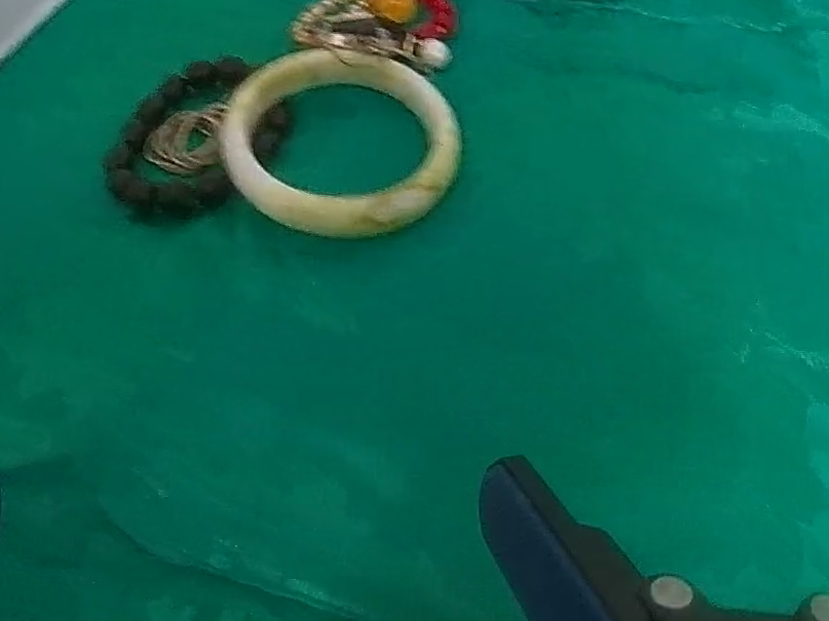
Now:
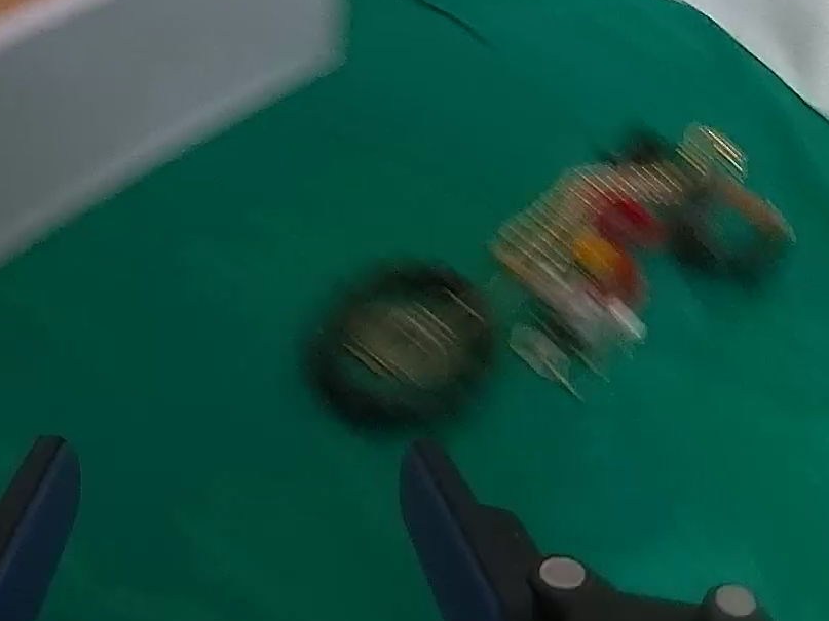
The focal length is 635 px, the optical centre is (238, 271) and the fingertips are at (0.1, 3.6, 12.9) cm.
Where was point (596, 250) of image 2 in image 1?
[403, 2]
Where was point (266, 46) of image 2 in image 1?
out of view
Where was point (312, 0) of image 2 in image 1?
out of view
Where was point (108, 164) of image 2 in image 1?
out of view
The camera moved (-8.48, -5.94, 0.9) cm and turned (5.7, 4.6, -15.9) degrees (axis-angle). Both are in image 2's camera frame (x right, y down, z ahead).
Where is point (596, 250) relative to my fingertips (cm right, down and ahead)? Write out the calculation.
Same point in image 1: (403, 2)
Lens distortion: too large to triangulate
Depth by eye ≈ 24.2 cm
Right of the camera ≈ 15.4 cm
Down from the camera ≈ -0.9 cm
From the fingertips = (right, down, depth) − fingertips = (15.4, -0.9, 24.2) − (0.1, 3.6, 12.9) = (15.3, -4.5, 11.3) cm
If I closed now, would that point be between the fingertips? no
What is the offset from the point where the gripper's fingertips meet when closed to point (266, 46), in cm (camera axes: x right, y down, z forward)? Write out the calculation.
Same point in image 1: out of view, so can't triangulate
Depth by eye ≈ 31.8 cm
Right of the camera ≈ 1.5 cm
Down from the camera ≈ -11.8 cm
From the fingertips = (right, down, depth) − fingertips = (1.5, -11.8, 31.8) − (0.1, 3.6, 12.9) = (1.4, -15.4, 18.9) cm
If I closed now, would that point be between the fingertips? no
